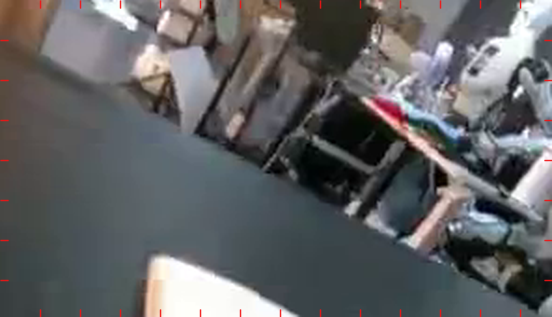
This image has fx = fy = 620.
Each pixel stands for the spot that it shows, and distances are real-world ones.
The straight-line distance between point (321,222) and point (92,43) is four hundred twenty-six centimetres.
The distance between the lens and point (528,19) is three hundred twelve centimetres.
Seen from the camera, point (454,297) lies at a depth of sixty-five centimetres.
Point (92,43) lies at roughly four hundred fifty-three centimetres from the camera.
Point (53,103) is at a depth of forty-nine centimetres.
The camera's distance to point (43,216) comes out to thirty-three centimetres.
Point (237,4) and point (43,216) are three hundred seventy-nine centimetres apart.
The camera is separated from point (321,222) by sixty-one centimetres.
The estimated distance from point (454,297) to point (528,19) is two hundred seventy-seven centimetres.
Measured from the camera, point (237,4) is three hundred ninety-eight centimetres away.
